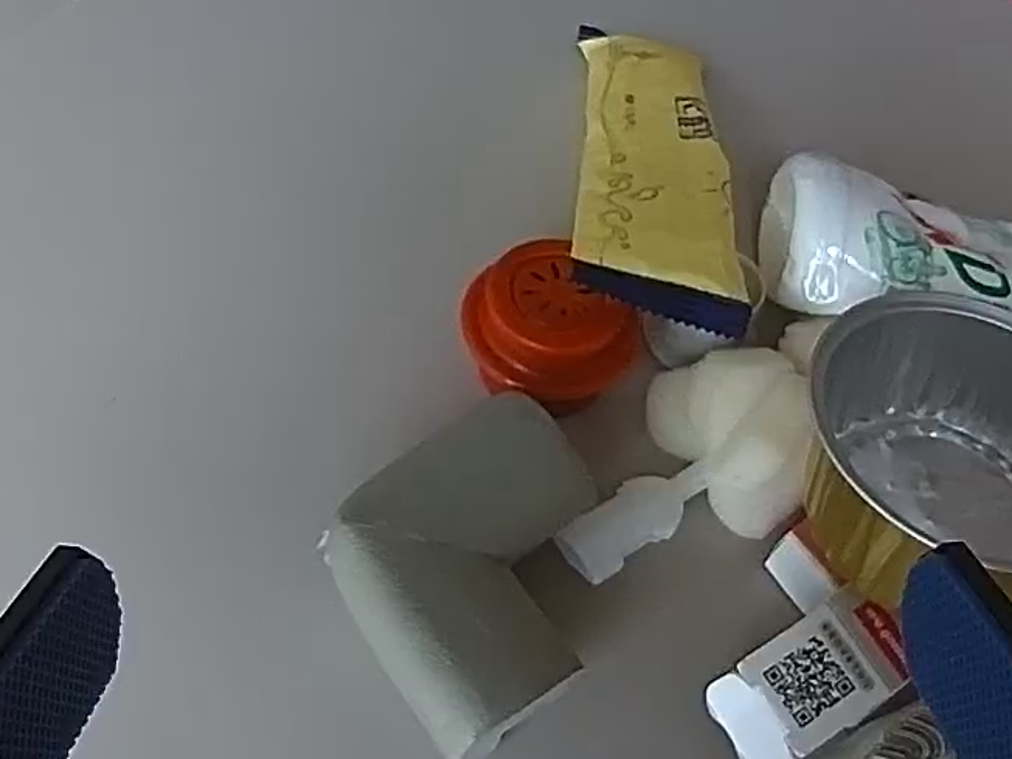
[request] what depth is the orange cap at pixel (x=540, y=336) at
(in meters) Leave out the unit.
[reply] 0.222
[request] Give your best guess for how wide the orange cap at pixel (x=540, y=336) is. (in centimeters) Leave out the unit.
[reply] 4.0
